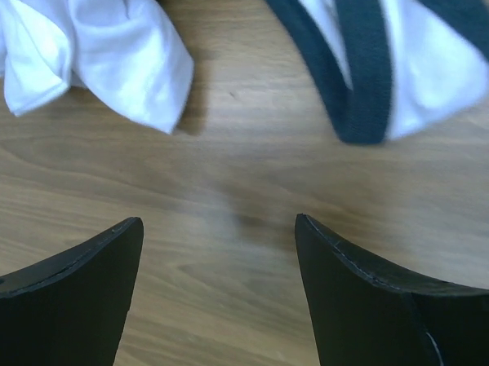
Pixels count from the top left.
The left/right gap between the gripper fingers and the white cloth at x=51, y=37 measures 3.1in to the left.
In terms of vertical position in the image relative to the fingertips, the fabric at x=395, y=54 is further up.
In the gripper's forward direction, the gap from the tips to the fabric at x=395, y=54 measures 2.0in.
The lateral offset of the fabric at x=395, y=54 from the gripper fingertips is 3.1in to the right.
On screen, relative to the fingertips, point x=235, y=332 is lower.
